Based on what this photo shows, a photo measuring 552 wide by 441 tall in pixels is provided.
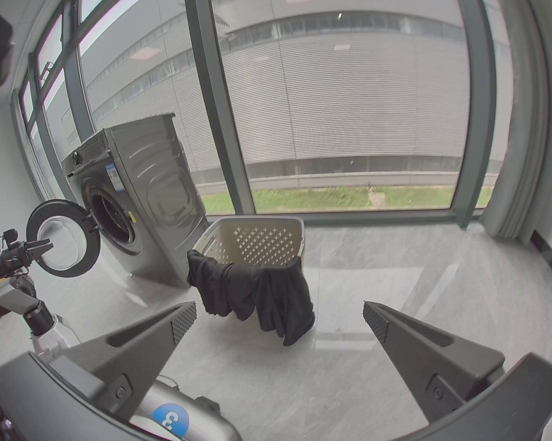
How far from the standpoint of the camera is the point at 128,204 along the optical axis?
589 millimetres

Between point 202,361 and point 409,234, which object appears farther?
point 409,234

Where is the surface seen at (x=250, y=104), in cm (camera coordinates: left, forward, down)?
(14.2, 88.4, -63.8)

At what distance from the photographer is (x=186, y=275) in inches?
34.11

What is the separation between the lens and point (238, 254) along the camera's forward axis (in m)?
0.848

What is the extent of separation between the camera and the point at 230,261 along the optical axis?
82.7cm

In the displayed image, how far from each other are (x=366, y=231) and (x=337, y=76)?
2.931 feet

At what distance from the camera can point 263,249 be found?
0.806m

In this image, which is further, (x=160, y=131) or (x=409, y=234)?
(x=409, y=234)

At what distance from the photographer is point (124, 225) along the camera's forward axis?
0.849 meters

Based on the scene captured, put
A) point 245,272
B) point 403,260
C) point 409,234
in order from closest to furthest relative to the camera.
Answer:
point 245,272 < point 403,260 < point 409,234

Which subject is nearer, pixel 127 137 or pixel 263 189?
pixel 127 137

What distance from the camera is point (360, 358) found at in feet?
1.686

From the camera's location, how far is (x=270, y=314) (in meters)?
0.541

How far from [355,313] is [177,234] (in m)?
0.876

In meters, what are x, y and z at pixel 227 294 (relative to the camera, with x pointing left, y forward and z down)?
(0.149, 0.530, 0.228)

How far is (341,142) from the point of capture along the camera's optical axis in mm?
912

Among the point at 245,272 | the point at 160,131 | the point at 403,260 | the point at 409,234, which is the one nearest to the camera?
the point at 245,272

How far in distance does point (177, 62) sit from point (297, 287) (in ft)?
4.336

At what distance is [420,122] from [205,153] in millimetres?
1294

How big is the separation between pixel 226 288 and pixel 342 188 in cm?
88.2

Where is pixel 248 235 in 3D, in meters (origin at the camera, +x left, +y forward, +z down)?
(0.120, 0.783, 0.067)

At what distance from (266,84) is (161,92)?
69.8cm
